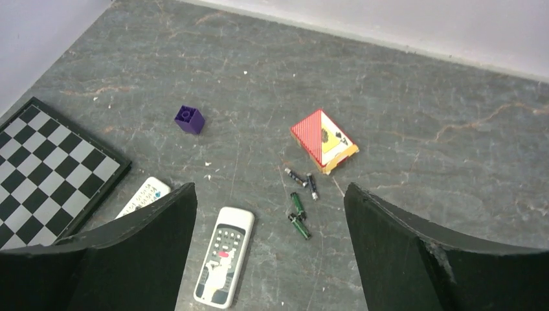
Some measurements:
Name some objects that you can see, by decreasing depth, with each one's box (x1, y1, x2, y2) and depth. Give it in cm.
1. black and white chessboard: [0, 98, 130, 249], 48.9 cm
2. purple block: [174, 106, 205, 135], 48.0 cm
3. red and yellow box: [290, 109, 359, 174], 44.1 cm
4. green battery: [288, 213, 311, 240], 41.0 cm
5. green battery: [290, 192, 306, 221], 40.8 cm
6. white remote control: [194, 207, 254, 309], 37.7 cm

